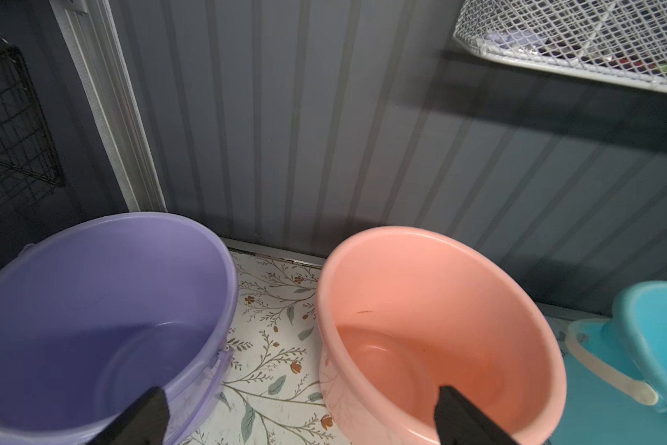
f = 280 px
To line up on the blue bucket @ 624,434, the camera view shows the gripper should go down.
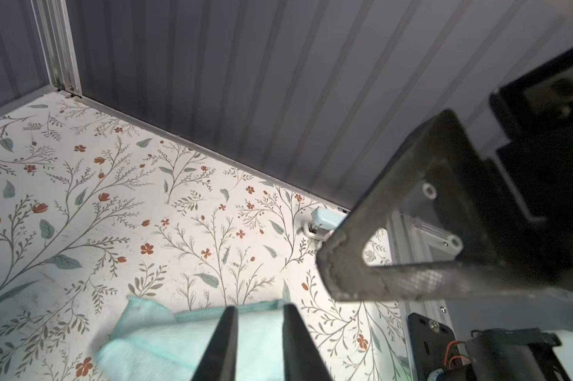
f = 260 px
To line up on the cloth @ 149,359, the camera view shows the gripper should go down.
